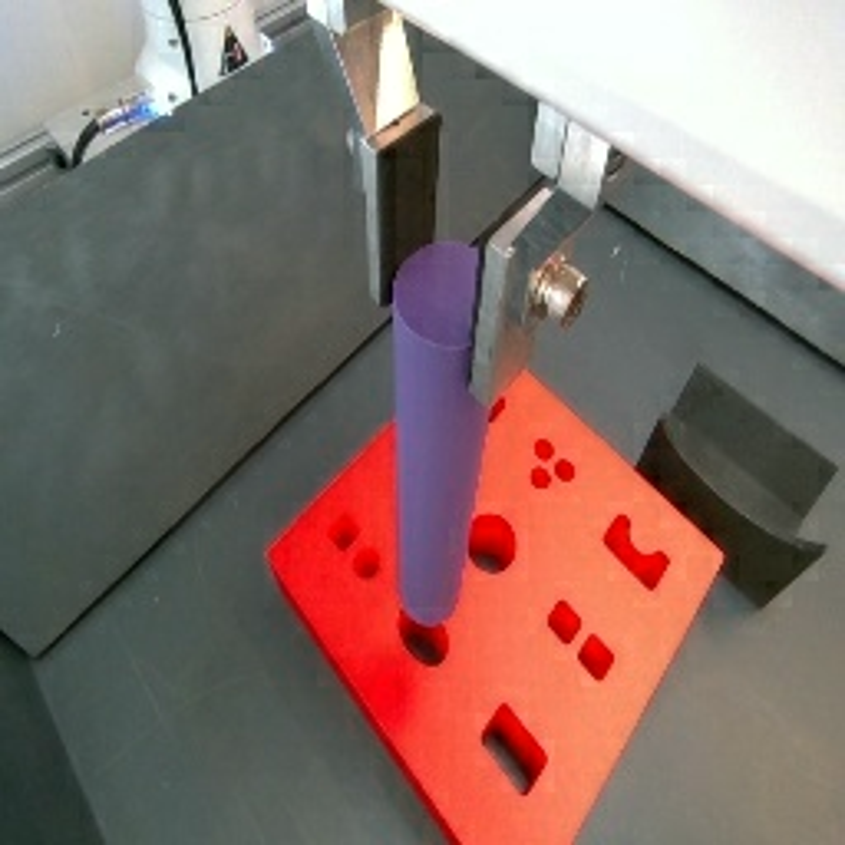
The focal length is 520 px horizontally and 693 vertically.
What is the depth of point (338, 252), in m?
0.485
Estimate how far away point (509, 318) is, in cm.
13.1
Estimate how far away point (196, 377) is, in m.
0.419
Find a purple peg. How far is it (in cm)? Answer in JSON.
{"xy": [440, 447], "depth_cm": 17.0}
